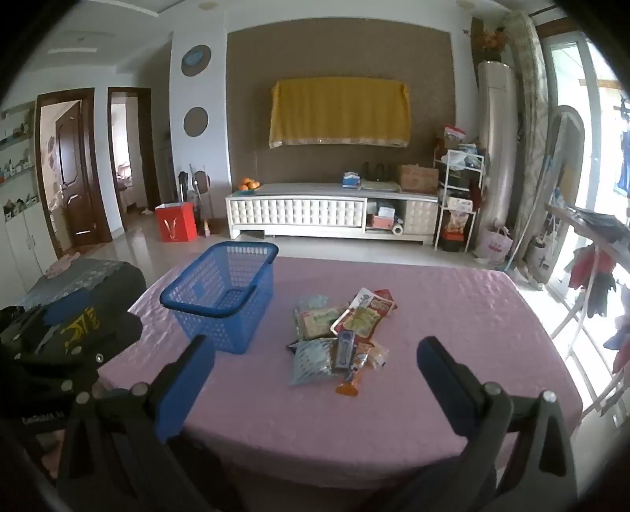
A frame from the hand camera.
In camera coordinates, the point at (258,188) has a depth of 1932 mm.
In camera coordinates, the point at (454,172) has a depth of 1474 mm.
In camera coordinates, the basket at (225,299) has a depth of 565 mm.
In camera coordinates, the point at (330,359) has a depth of 373 mm.
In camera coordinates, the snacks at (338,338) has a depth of 411 mm.
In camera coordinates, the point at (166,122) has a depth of 2418 mm.
